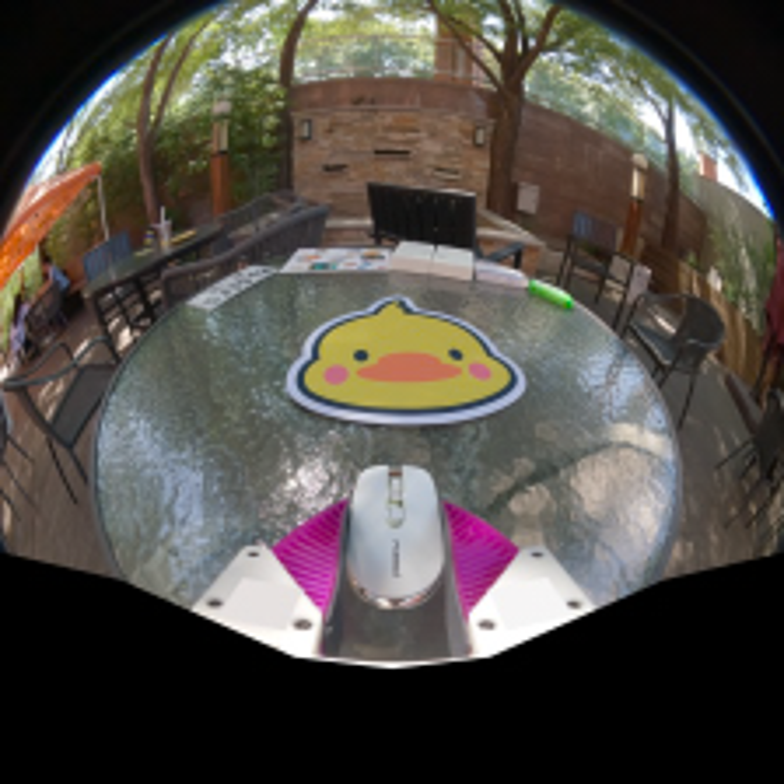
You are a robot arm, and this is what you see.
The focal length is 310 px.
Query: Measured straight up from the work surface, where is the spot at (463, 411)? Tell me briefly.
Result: It's 0 cm up.
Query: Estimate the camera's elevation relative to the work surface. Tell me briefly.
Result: It's 20 cm up.
